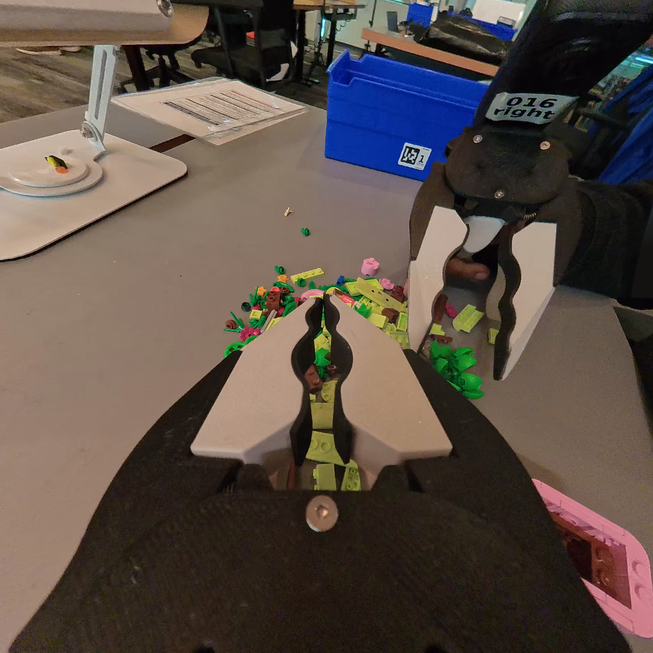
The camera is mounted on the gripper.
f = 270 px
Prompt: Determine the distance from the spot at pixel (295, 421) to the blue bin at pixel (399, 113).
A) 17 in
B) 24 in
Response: A

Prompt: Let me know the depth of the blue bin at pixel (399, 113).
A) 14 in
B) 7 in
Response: A

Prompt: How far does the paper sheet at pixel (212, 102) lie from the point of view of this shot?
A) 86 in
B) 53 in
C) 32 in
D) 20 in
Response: D

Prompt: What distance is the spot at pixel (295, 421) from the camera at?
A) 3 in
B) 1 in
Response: A

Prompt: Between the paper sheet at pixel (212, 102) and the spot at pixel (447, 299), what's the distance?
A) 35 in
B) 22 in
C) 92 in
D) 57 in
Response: B

